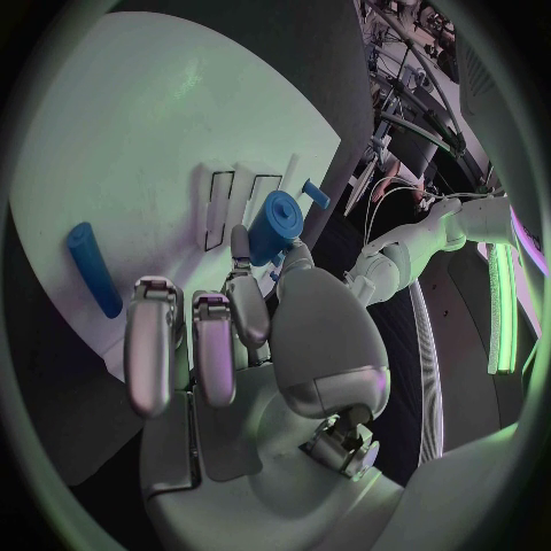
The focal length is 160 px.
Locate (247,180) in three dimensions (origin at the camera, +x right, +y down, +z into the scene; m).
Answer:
(-0.018, -0.056, 0.106)

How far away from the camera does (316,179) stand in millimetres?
249

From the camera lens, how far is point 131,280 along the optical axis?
83mm

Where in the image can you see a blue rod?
(92, 268)

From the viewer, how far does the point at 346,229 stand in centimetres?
202.8

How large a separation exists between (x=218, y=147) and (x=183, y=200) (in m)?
0.037

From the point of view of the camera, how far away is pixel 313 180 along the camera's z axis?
24.3 cm

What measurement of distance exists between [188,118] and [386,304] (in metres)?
2.054

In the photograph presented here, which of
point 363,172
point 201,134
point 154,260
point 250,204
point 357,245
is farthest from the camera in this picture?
point 357,245

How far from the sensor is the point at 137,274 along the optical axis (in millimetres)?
85

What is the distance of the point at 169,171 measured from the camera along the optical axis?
70mm

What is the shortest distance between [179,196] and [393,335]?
187.4 cm

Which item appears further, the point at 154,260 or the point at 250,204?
the point at 250,204

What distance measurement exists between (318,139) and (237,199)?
15.4cm

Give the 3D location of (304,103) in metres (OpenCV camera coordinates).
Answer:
(0.034, -0.139, 0.117)

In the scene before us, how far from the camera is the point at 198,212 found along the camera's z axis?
10.5cm

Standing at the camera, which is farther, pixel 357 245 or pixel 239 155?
pixel 357 245

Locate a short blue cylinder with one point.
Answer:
(274, 225)

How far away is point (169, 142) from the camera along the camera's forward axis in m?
0.060
